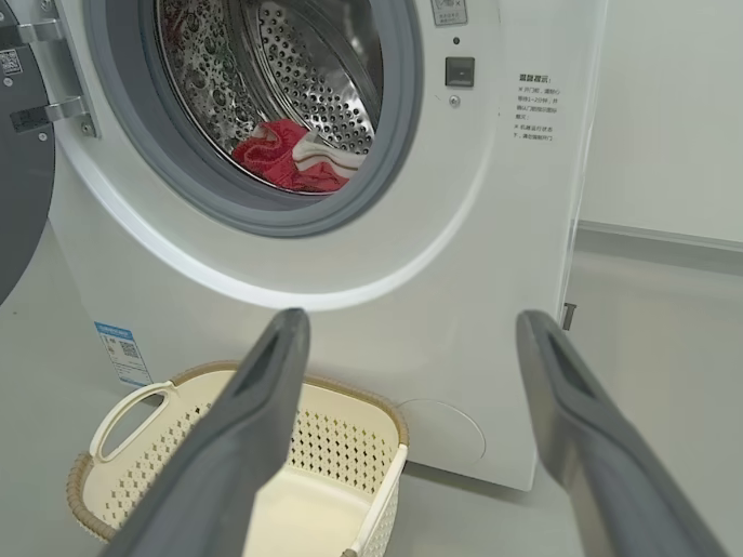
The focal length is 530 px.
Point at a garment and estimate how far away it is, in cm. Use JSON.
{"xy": [318, 172], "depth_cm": 54.8}
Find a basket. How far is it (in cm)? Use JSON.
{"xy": [328, 500], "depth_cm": 59.1}
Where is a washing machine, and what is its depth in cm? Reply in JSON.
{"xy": [0, 56], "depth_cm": 43.7}
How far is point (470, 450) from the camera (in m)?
0.566
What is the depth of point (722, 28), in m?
0.752
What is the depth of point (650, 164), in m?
0.893
